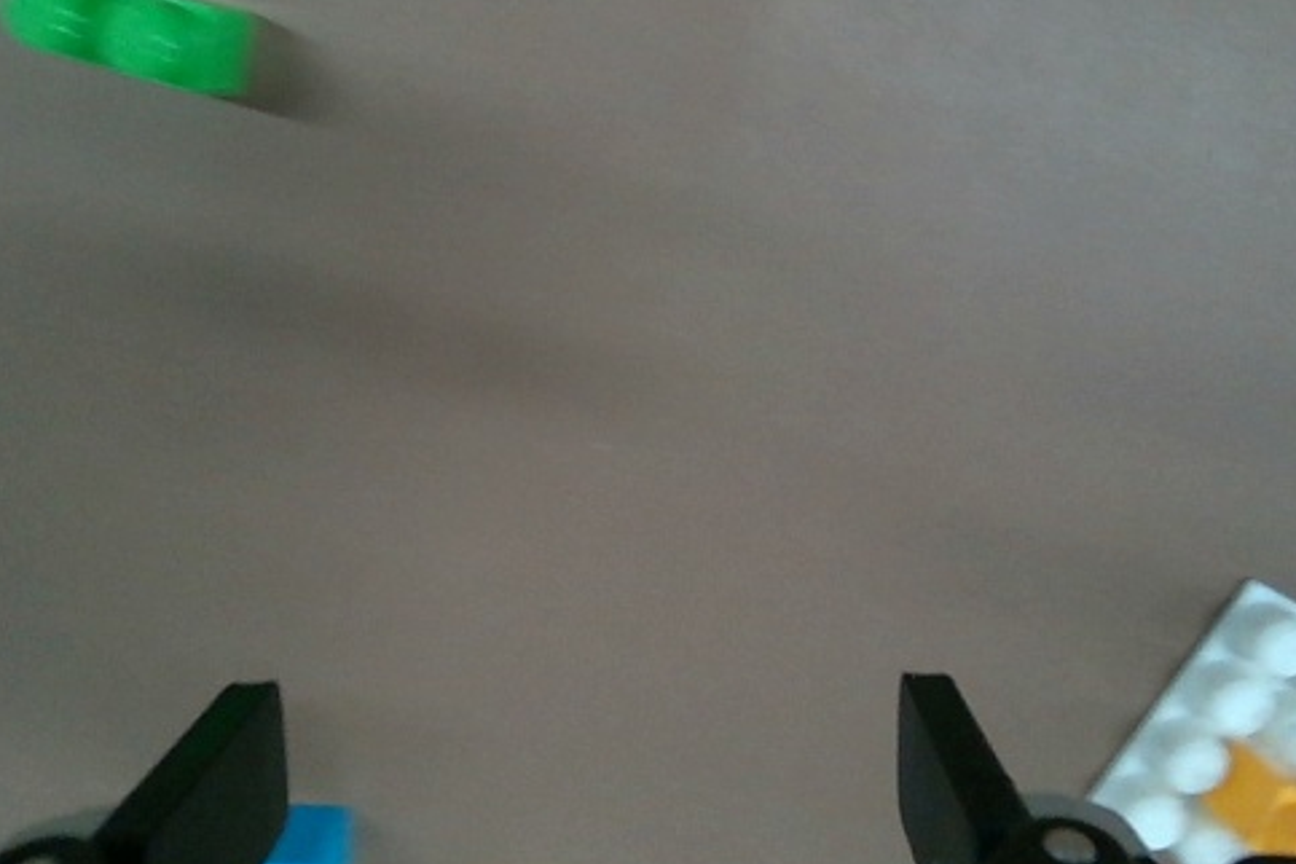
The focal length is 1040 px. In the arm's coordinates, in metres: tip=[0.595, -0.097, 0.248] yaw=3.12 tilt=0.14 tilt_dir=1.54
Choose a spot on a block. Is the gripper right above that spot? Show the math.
Block: pixel (60, 9)
Spot straight below the gripper: (637, 312)
Error right in the picture: about -0.186 m
Error up in the picture: about 0.117 m
Picture right, in the arm's axes = (cos(yaw), sin(yaw)) = (cos(3.12), sin(3.12)) = (-1.000, 0.022)
Picture up, in the arm's axes = (-sin(yaw), cos(yaw)) = (-0.022, -1.000)
Move = error right * picture right + error up * picture up = -0.186 * (-1.000, 0.022) + 0.117 * (-0.022, -1.000) = (0.183, -0.121) m
New position = tip + move = (0.595, -0.097) + (0.183, -0.121) = (0.778, -0.218) m
Distance to move = sqrt(0.183^2 + (-0.121)^2) = 0.219 m
Lined up (within 0.02 m)? 0.219 >= 0.02, so no
